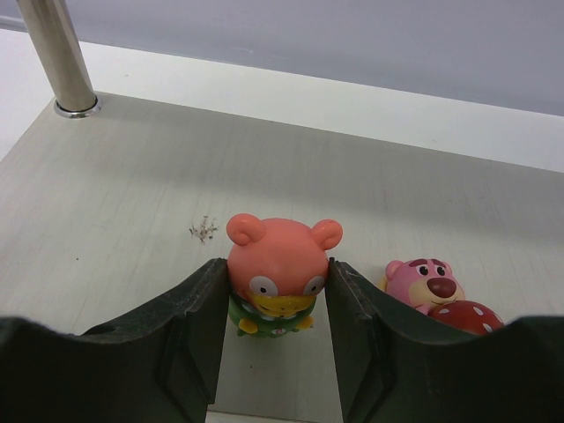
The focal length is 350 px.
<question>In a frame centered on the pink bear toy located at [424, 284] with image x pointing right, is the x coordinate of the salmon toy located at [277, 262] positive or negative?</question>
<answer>Negative.</answer>
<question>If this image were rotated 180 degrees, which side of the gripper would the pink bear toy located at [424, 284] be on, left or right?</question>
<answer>Left.</answer>
